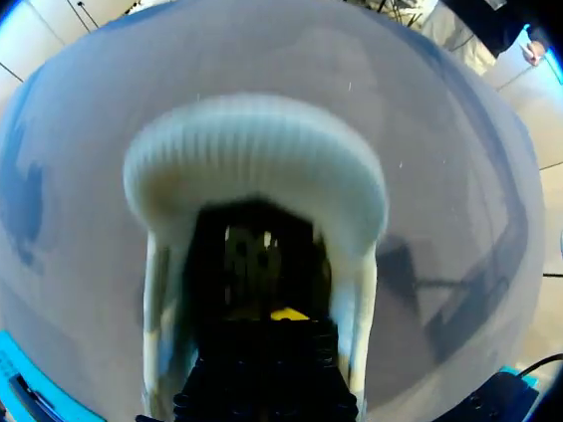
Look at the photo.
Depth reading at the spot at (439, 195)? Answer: 6.1 inches
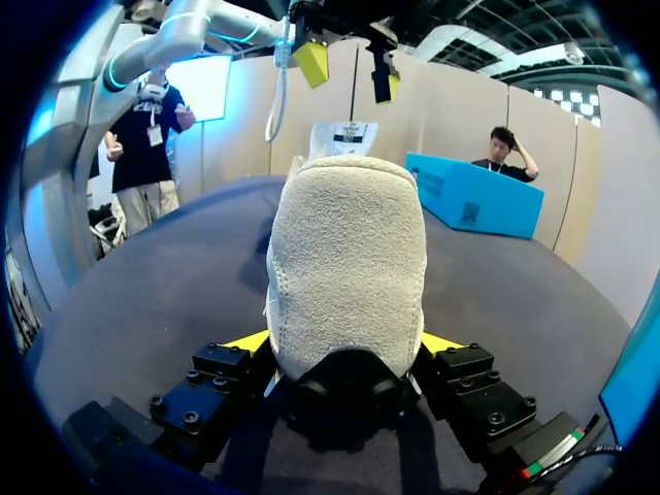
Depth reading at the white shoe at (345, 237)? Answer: 3.2 inches
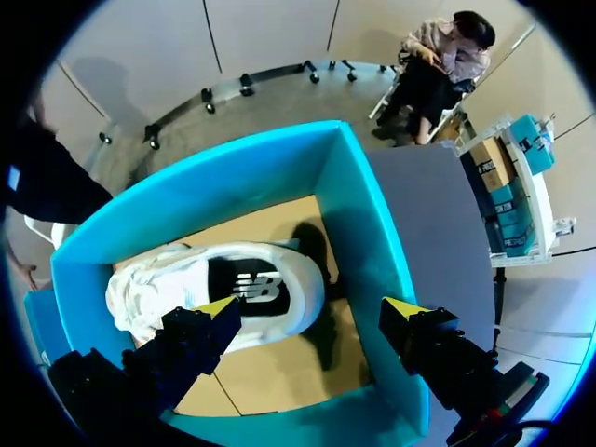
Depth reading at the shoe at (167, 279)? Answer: 4.9 inches
